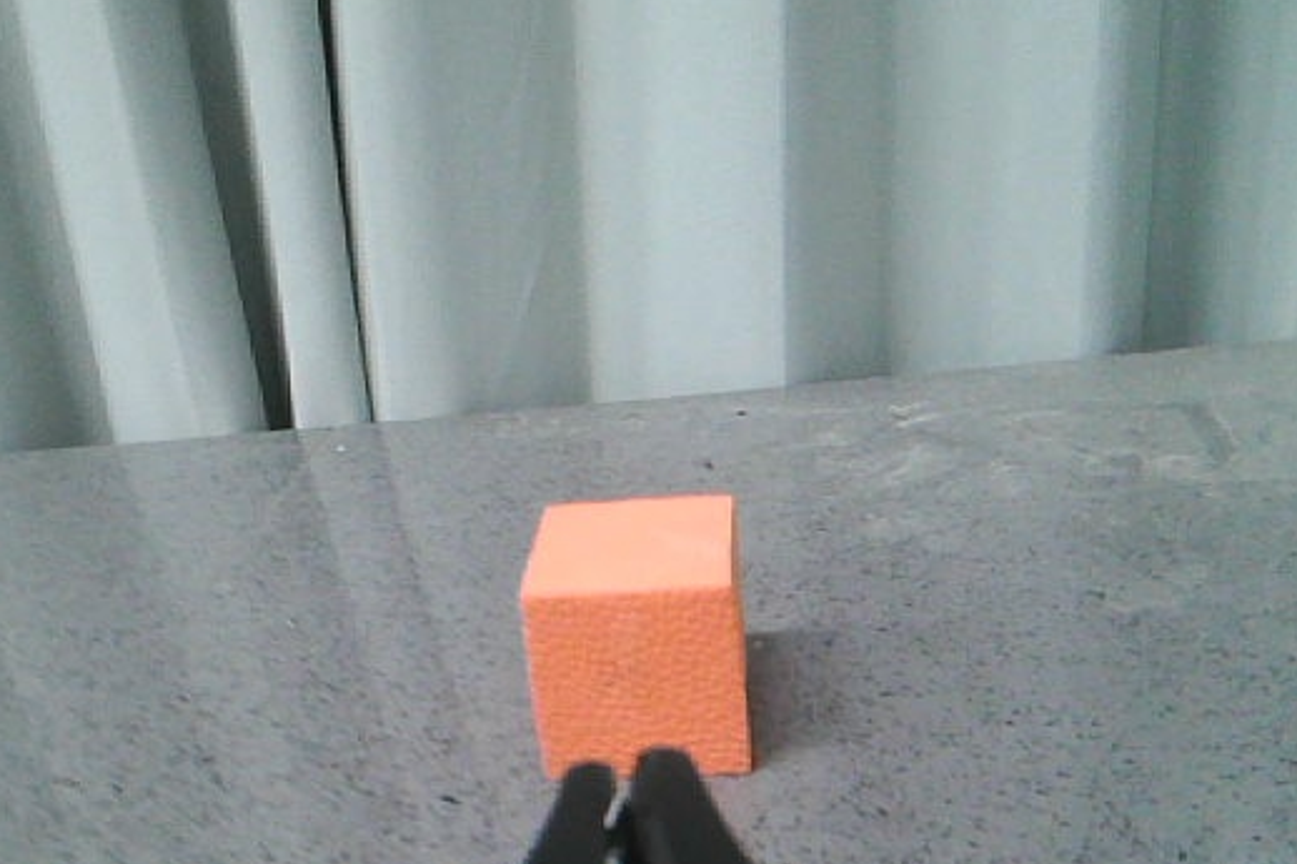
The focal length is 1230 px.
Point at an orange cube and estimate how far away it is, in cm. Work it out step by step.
Location: (627, 592)
Edge pixels: (526, 644), (741, 633)
Apparent size = sqrt((741 - 526)^2 + (644 - 633)^2) = 215 px
Real size: about 5.8 cm
Depth = focal length * real size / apparent size = 1230 * 5.8 / 215 = 33.2 cm
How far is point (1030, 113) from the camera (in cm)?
62.1
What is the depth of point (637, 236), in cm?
65.4
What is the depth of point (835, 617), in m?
0.43
